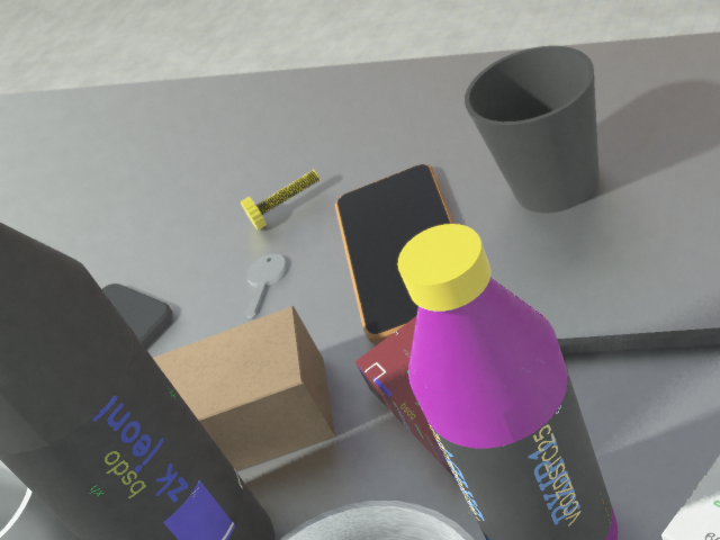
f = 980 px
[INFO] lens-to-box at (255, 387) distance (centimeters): 52.1
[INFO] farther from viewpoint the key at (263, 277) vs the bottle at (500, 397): key
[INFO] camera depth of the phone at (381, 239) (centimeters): 64.0
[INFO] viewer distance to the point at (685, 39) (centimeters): 69.4
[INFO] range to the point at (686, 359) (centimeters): 49.8
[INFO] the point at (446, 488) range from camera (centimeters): 49.2
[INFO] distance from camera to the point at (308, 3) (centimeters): 256.8
